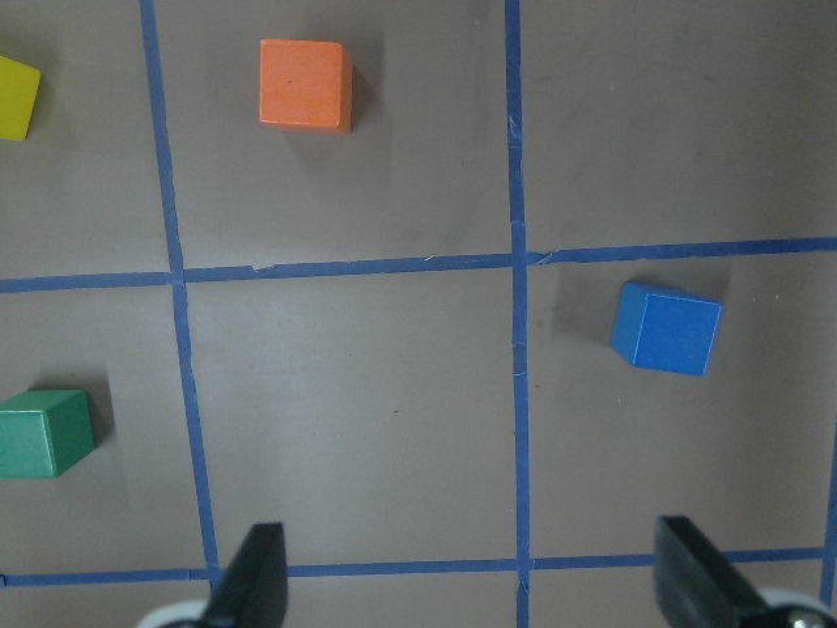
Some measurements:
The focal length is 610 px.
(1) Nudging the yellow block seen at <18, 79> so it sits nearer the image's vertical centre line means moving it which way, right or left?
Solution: right
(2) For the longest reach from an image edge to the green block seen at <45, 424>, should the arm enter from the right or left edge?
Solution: right
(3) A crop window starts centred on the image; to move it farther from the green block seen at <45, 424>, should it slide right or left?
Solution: right
